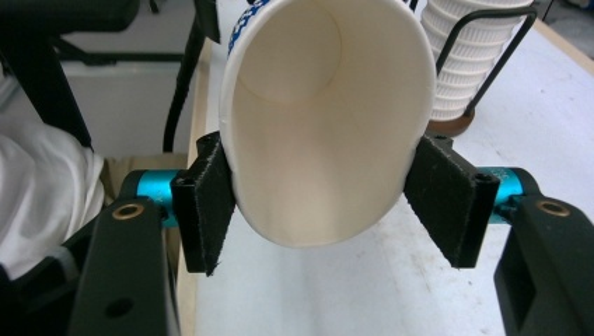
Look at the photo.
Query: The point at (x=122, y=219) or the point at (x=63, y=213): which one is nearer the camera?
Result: The point at (x=122, y=219).
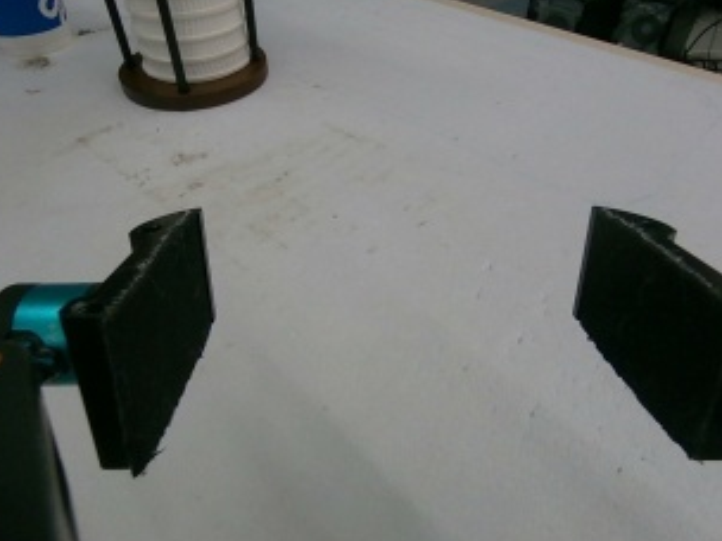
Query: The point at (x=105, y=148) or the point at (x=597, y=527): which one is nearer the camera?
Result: The point at (x=597, y=527).
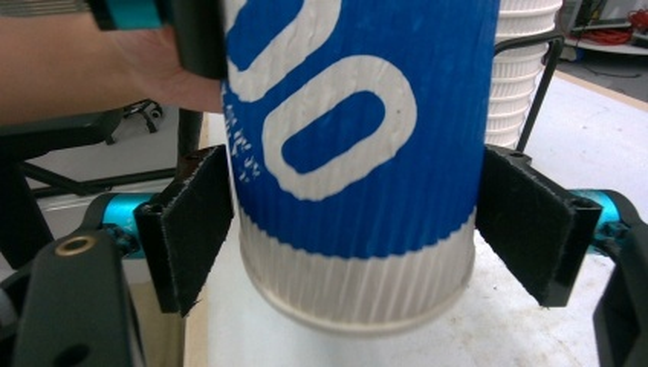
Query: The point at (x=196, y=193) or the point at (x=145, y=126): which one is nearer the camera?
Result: The point at (x=196, y=193).
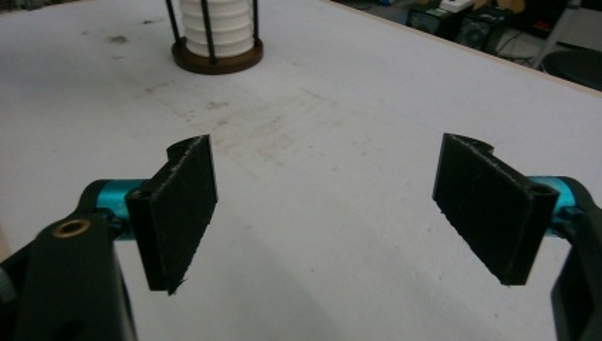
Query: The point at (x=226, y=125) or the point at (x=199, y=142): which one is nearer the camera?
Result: The point at (x=199, y=142).
